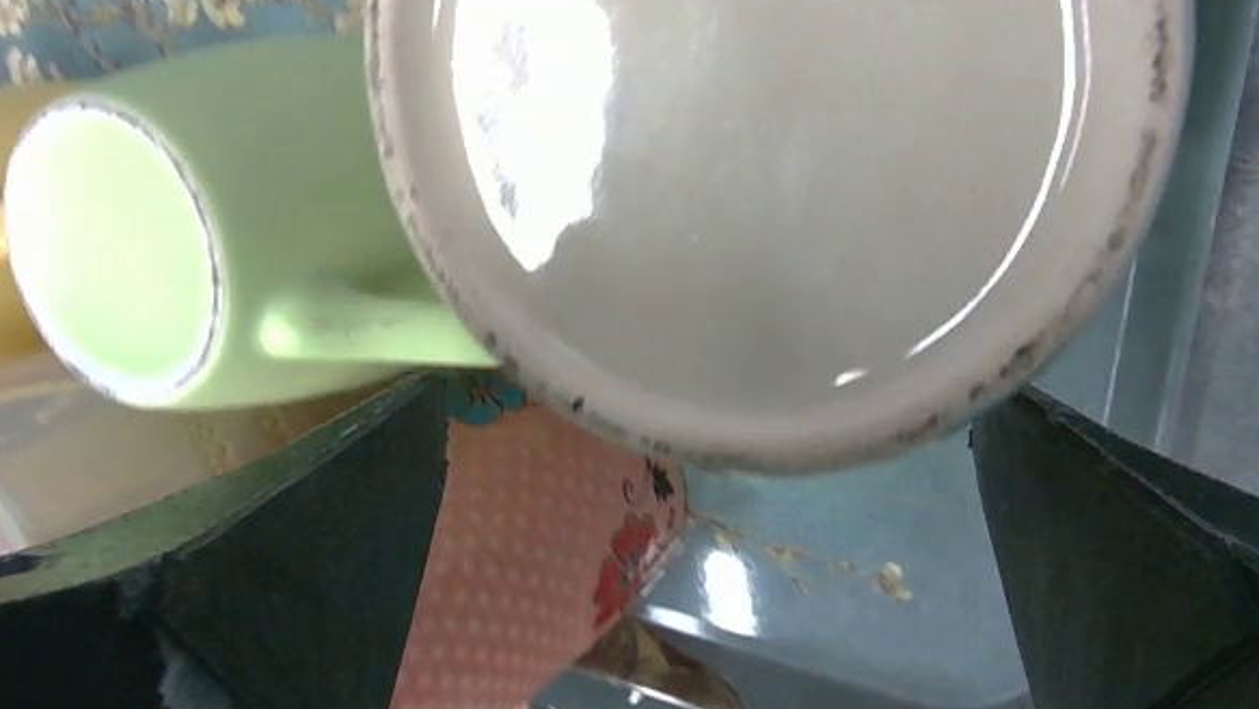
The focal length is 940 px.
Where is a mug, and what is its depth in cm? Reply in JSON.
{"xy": [223, 286], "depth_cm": 15.7}
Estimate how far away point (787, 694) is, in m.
0.25
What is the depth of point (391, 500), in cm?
12.2
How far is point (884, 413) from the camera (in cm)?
8.3
